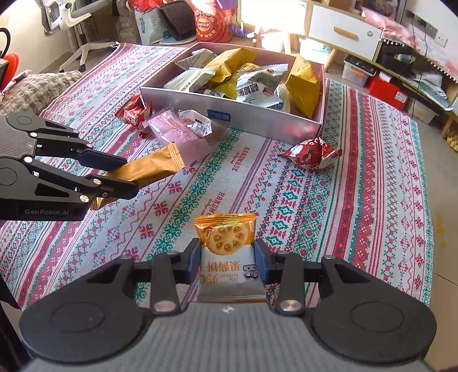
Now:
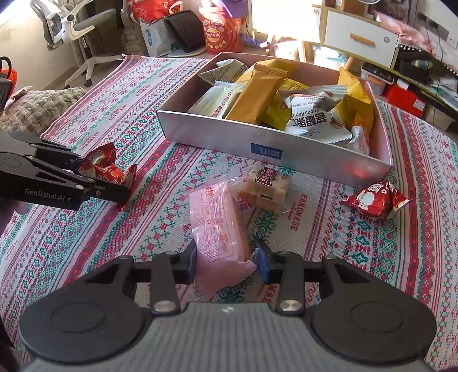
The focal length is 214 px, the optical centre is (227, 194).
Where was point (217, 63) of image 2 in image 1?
[193, 52]
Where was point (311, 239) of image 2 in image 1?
[248, 178]
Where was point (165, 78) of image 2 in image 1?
[151, 63]
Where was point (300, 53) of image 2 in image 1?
[285, 44]
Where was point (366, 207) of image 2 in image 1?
[295, 155]
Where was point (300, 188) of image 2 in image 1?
[245, 143]
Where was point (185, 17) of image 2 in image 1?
[178, 7]
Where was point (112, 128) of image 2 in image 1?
[105, 103]
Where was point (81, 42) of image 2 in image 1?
[76, 28]
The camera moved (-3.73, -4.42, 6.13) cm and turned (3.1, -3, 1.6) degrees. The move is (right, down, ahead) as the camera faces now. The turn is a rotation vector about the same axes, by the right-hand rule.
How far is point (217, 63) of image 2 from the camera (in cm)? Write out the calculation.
Same point in image 1: (193, 52)
Lens distortion: too large to triangulate
Depth ≈ 28.7 cm
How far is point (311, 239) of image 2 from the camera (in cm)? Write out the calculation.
Same point in image 1: (248, 178)
Lens distortion: too large to triangulate
Depth ≈ 16.9 cm
